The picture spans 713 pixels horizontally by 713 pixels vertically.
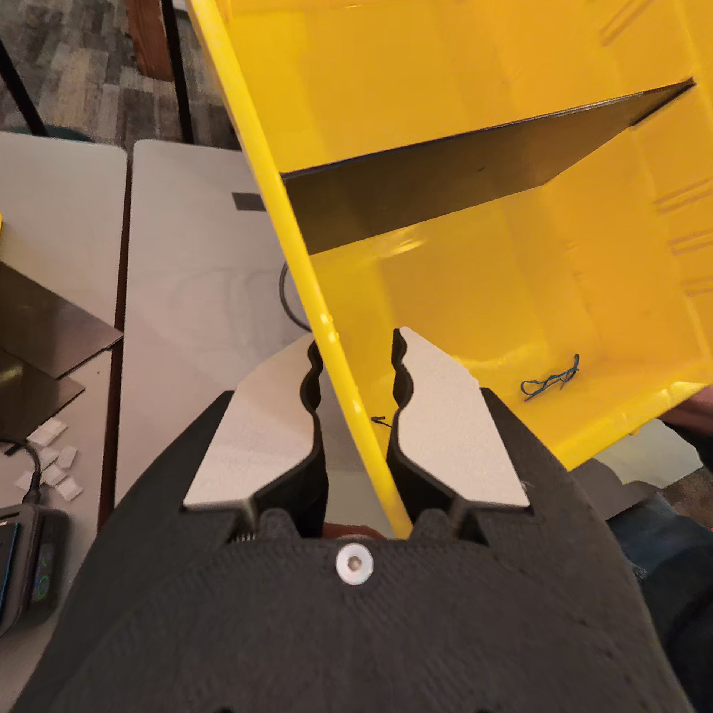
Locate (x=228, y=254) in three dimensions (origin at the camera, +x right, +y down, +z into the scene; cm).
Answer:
(-18.4, -14.6, 43.1)

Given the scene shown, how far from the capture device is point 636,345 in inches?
6.92

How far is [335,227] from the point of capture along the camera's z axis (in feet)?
0.429

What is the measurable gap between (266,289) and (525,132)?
35.7 cm

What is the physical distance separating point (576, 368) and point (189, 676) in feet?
0.735

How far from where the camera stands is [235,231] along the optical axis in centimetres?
46.1

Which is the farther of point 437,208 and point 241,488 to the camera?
point 437,208

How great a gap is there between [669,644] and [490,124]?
1.539ft

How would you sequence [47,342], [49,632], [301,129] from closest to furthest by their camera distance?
[301,129], [49,632], [47,342]

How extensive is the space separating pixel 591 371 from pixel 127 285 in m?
0.472

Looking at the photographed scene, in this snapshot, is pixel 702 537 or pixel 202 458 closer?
pixel 202 458

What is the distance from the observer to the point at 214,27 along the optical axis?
0.210 ft

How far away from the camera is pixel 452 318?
6.75 inches

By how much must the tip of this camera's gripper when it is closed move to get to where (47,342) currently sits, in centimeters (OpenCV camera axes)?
(-32.3, -0.5, 16.9)

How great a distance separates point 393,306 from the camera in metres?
0.163

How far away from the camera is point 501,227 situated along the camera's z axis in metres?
0.177

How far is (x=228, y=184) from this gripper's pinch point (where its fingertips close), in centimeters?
51.8

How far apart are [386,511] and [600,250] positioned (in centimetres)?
18.8

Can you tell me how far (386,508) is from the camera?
8.4 centimetres

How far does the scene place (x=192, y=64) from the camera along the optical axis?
223.8cm

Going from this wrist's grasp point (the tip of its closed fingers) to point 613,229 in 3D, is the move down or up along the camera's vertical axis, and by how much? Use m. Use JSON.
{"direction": "up", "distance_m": 0.059}

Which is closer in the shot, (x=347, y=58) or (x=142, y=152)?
(x=347, y=58)

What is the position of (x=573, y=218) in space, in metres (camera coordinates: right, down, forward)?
(0.127, -0.081, 0.175)

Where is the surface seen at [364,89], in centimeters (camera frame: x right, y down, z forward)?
(0.4, -14.2, 15.9)

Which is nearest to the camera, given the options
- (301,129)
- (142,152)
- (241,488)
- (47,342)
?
(241,488)

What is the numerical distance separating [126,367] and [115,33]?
333.2 cm

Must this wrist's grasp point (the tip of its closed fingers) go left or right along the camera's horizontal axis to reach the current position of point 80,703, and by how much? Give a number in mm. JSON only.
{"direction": "left", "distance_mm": 34}
